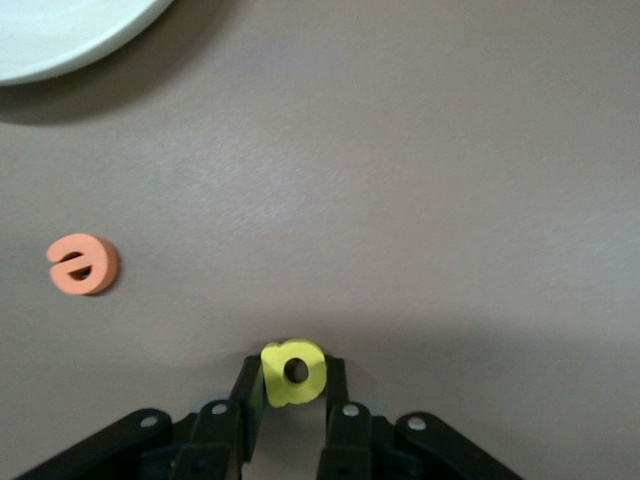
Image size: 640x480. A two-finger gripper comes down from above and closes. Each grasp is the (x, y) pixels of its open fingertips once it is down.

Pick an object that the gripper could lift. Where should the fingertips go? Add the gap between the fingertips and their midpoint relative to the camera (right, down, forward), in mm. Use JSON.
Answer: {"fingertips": [[86, 319], [88, 210]], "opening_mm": 47, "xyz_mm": [-102, 10, 166]}

